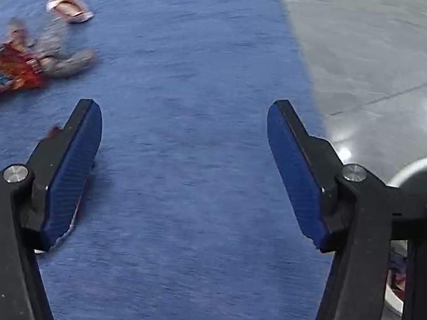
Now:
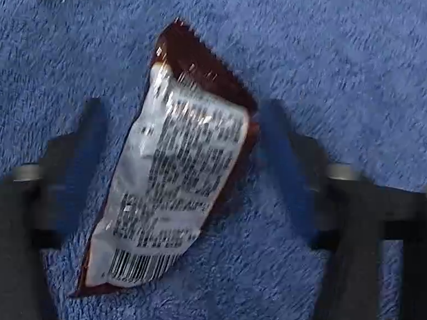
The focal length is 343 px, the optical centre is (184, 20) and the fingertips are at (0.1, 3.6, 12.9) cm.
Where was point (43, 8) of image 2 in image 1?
out of view
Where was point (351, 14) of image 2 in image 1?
[157, 118]
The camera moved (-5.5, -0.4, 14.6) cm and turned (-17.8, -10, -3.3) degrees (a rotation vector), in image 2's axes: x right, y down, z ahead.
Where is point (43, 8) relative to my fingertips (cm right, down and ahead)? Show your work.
Same point in image 1: out of view, so can't triangulate
Depth by eye ≈ 22.0 cm
Right of the camera ≈ -9.7 cm
Down from the camera ≈ -0.8 cm
Offset = (right, down, depth) − fingertips = (-9.7, -0.8, 22.0) − (0.1, 3.6, 12.9) = (-9.8, -4.4, 9.1) cm
Between the fingers? no
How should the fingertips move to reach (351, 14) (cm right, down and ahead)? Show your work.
Same point in image 1: (157, 118)
Lens distortion: too large to triangulate
Depth by eye ≈ 15.0 cm
Right of the camera ≈ 8.0 cm
Down from the camera ≈ -0.3 cm
Offset = (right, down, depth) − fingertips = (8.0, -0.3, 15.0) − (0.1, 3.6, 12.9) = (7.9, -3.9, 2.1) cm
Between the fingers? no
